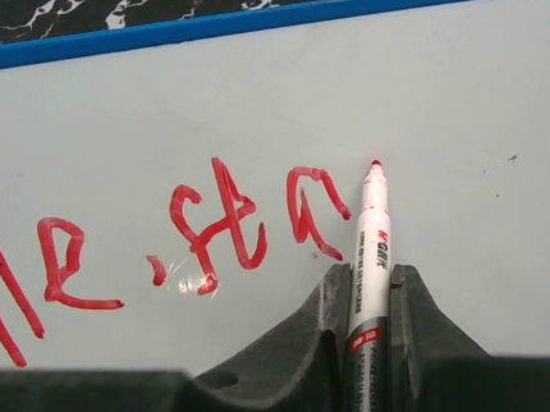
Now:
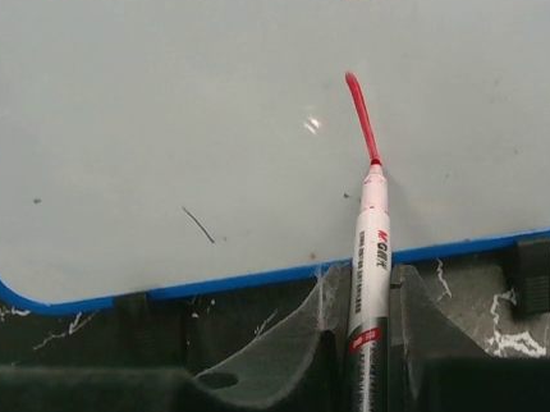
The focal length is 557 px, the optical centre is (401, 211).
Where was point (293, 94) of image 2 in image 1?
hidden
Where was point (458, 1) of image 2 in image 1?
hidden
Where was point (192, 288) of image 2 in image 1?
out of view
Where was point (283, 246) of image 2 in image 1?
out of view
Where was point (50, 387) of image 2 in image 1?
on the gripper
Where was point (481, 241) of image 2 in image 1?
out of view
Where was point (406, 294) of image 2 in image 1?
on the gripper
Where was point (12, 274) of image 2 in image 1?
out of view
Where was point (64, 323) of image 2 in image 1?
out of view
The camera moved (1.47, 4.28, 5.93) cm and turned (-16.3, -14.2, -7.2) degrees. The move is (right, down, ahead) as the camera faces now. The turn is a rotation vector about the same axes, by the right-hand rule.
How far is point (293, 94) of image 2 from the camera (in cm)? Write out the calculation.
Same point in image 1: hidden, so can't triangulate
Depth ≈ 17.2 cm
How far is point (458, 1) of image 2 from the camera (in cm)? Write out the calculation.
Same point in image 1: hidden, so can't triangulate
Depth ≈ 15.8 cm
